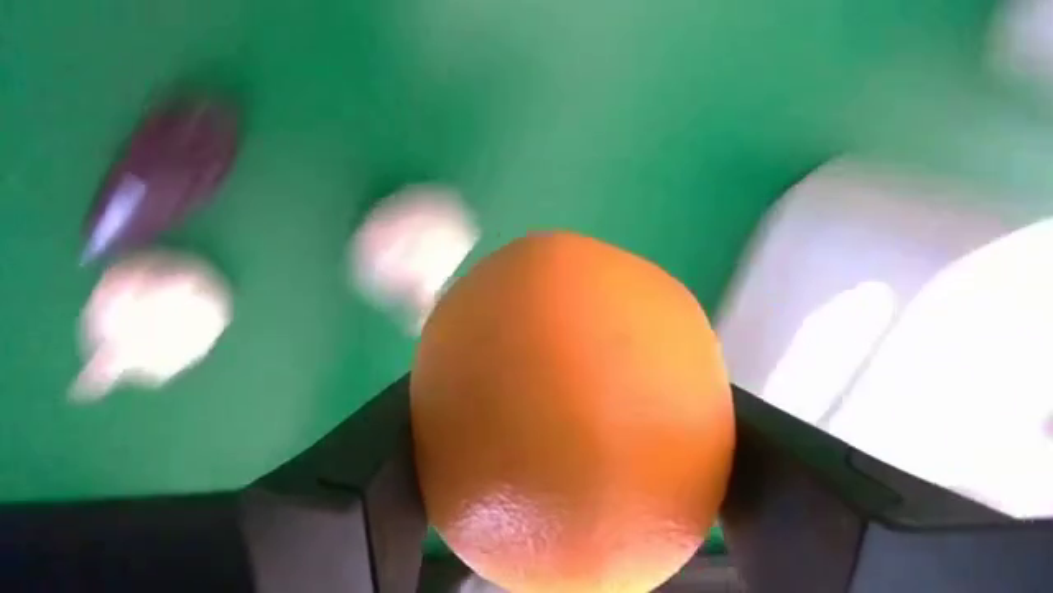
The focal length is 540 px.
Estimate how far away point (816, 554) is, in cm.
6.7
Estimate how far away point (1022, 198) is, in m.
0.26
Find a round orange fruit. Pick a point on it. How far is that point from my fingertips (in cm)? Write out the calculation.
Where the fingertips would meet: pixel (581, 391), depth ≈ 10.9 cm
Round orange fruit: pixel (570, 410), depth ≈ 7.0 cm
Ahead = object depth - fingertip depth = 7.0 - 10.9 = -3.9 cm
Right of the fingertips ≈ -0.5 cm
Down from the fingertips ≈ -0.4 cm
Total distance = sqrt(ahead^2 + right^2 + down^2) = sqrt((-3.9)^2 + (-0.5)^2 + (-0.4)^2) = 4.0 cm
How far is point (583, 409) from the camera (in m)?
0.07
